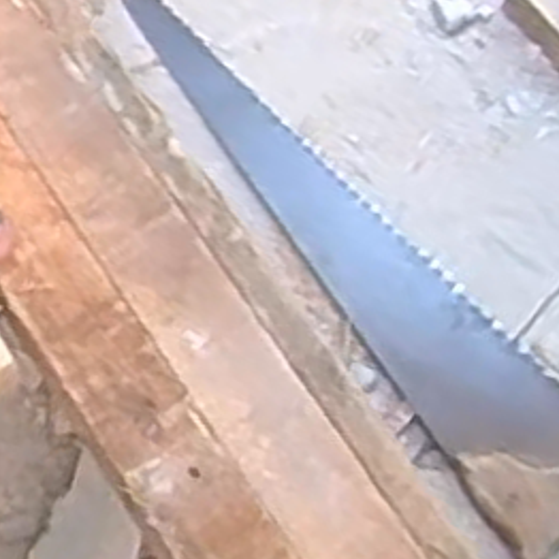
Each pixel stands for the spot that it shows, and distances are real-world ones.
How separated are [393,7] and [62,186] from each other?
1.182ft

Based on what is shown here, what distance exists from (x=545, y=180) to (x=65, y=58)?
0.344 meters

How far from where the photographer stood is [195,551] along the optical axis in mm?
434

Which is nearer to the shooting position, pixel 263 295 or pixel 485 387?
pixel 263 295

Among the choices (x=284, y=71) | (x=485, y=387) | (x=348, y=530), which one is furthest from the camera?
(x=284, y=71)

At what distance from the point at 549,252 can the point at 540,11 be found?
130 mm

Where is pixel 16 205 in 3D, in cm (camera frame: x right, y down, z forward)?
(-9.4, -2.6, 47.6)

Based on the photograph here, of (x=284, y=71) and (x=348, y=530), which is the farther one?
(x=284, y=71)

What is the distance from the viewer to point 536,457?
0.681 m

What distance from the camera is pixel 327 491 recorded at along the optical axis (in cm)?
44.4

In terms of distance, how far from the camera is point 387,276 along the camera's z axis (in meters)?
0.723

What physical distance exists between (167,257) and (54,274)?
40mm

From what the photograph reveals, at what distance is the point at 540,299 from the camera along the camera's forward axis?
73.5 cm

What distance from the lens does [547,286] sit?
29.02 inches

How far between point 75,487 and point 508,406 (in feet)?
0.726

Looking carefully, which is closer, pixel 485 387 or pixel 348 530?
pixel 348 530

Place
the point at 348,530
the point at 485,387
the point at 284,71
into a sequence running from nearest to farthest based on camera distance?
the point at 348,530 → the point at 485,387 → the point at 284,71

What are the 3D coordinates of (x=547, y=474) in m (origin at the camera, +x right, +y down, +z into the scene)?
(0.131, 0.096, 0.679)

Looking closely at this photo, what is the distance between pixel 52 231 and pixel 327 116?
31.6 cm

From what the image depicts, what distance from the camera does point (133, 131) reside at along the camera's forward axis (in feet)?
1.594

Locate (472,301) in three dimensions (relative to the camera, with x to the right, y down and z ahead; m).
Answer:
(0.100, 0.012, 0.716)

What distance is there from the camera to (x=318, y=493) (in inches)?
17.46

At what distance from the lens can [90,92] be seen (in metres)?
0.491
